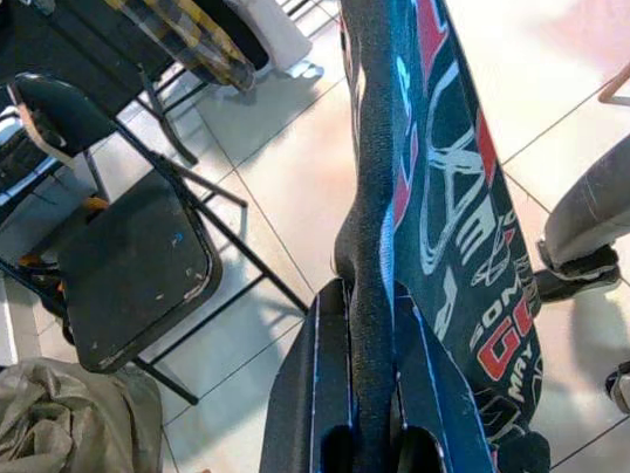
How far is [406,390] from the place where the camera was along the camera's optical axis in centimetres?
6.9

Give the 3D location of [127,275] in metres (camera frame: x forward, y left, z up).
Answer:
(0.968, 0.385, -0.080)

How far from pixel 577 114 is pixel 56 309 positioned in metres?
1.26

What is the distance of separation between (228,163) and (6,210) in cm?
66.5

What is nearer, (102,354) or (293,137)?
(102,354)

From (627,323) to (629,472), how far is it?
26.6 centimetres

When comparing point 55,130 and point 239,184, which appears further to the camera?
point 239,184

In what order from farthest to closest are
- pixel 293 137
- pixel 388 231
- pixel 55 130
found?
1. pixel 293 137
2. pixel 55 130
3. pixel 388 231

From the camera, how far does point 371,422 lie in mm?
70

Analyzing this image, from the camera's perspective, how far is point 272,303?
1.21m

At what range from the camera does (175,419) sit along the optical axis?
46.90 inches

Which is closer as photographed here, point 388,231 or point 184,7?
point 388,231

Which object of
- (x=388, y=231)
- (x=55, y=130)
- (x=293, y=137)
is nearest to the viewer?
(x=388, y=231)

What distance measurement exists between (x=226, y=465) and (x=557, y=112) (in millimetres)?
1146

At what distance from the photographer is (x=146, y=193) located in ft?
3.40

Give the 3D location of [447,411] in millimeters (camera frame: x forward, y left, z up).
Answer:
(68, -19, -25)

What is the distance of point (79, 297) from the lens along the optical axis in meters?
1.00

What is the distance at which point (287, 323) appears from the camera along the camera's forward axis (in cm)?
117.5

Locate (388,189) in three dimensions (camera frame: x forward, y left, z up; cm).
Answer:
(7.8, -1.2, 0.8)

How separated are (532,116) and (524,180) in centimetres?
17.8

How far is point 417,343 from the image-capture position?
8.0 centimetres

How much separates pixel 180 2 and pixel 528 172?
3.053ft

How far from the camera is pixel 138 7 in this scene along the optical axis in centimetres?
125.1
